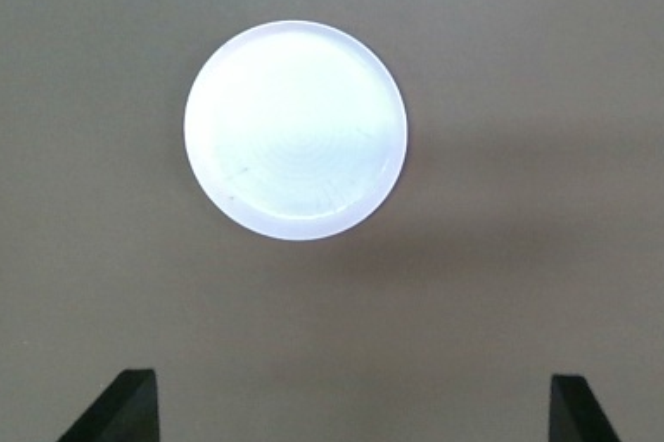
> the move, not forward, that aims the claw at the white plate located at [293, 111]?
left: 8 centimetres, then up: 4 centimetres
> How far is the white plate in front of your fingers, counting only the direction they point?
40 centimetres
